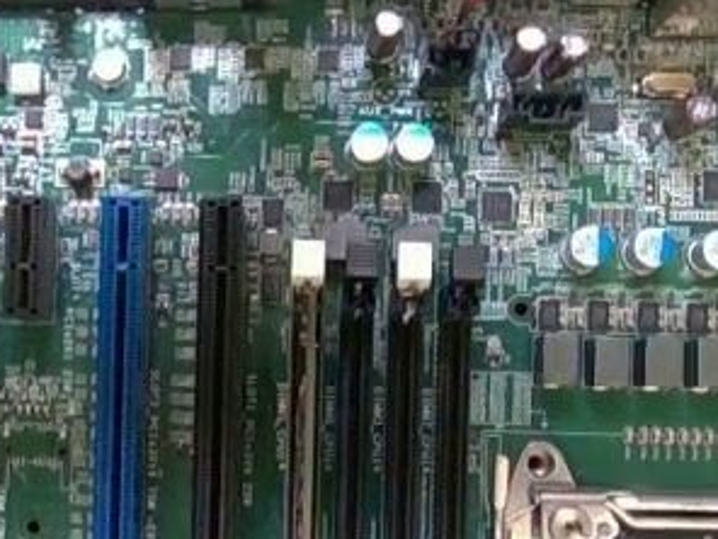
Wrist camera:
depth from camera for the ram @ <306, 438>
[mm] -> The ram @ <306, 438> sits about 194 millimeters away.
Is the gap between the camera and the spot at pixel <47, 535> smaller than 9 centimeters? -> no
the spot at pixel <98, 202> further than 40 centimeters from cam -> no
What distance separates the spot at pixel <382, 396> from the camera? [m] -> Its depth is about 0.201 meters.
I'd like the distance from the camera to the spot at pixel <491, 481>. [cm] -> Roughly 20.1 centimeters from the viewpoint.
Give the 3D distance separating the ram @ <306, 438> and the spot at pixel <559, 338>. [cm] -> It comes to 5.5 centimeters.
